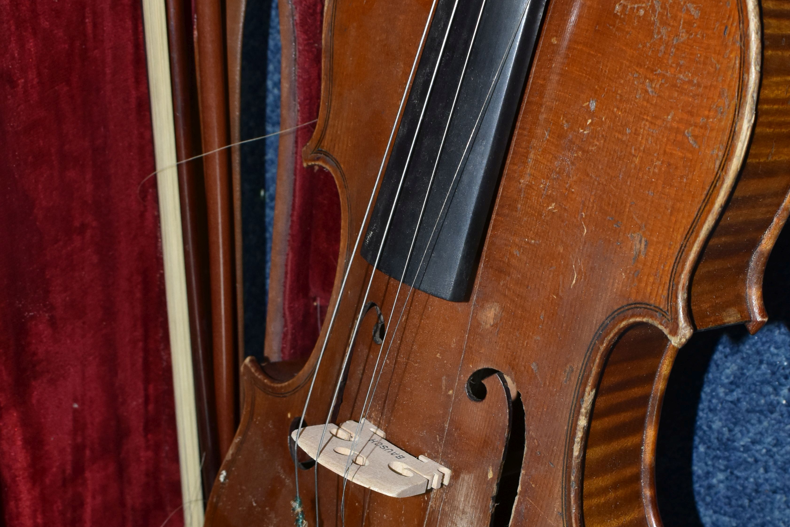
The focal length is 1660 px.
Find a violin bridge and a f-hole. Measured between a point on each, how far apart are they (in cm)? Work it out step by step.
Violin bridge: at (371, 459), depth ≈ 44.3 cm
F-hole: at (509, 498), depth ≈ 43.7 cm
Offset across the image ≈ 3.8 cm
Depth offset = 44.3 − 43.7 = 0.6 cm
Distance = √(offset across the image² + depth offset²) = √(3.8² + 0.6²) = 3.8 cm
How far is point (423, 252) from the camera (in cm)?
43.3
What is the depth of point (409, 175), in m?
0.436
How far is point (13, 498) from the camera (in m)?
0.513
